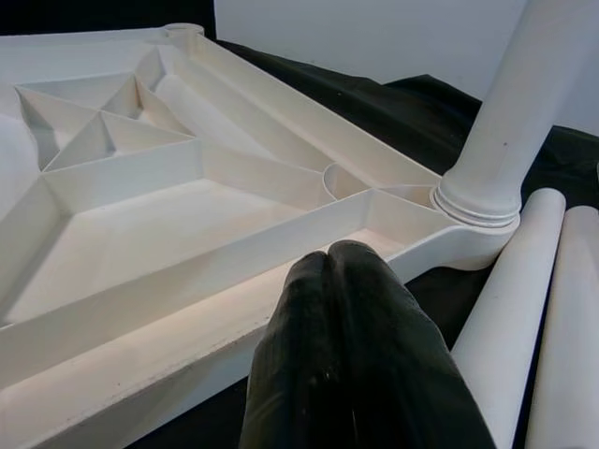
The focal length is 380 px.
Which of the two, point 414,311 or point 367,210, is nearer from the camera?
point 414,311

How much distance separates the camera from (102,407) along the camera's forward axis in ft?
0.322

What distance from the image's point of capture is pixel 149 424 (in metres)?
0.112

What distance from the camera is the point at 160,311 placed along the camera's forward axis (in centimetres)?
14.6

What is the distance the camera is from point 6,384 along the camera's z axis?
12.8cm

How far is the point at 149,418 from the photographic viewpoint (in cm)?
11.1

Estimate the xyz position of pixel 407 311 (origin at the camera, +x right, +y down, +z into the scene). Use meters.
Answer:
(0.019, 0.016, 0.065)

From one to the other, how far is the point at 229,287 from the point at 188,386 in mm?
52

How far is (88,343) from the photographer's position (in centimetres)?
13.7

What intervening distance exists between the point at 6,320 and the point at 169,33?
313mm

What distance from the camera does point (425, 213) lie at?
18.1 centimetres

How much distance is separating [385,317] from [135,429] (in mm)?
90

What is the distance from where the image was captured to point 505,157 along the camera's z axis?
0.166 metres

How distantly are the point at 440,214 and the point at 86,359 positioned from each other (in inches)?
6.25

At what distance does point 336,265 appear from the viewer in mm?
77

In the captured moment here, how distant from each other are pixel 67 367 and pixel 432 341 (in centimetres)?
13.3

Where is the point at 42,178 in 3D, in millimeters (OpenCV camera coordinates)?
(-124, -20, 181)

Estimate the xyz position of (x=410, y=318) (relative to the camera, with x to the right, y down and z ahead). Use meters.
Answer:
(0.018, 0.017, 0.063)
